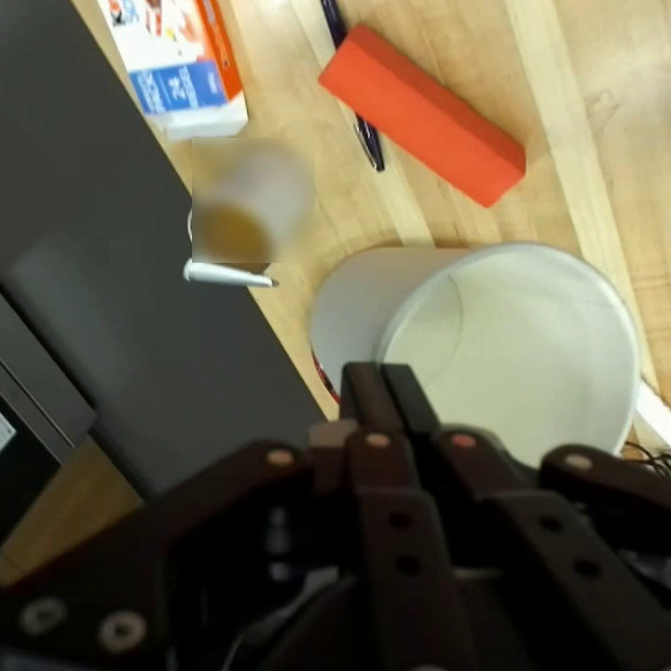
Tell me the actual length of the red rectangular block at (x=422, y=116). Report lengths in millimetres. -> I make the red rectangular block at (x=422, y=116) about 147 millimetres.
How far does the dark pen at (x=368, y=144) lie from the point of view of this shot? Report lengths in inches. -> 20.1 inches.
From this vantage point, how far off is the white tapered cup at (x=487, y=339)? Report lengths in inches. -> It's about 9.4 inches away.
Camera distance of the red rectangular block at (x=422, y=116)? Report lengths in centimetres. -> It's about 44.6 centimetres away.
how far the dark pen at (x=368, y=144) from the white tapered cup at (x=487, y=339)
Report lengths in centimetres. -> It comes to 30.8 centimetres.
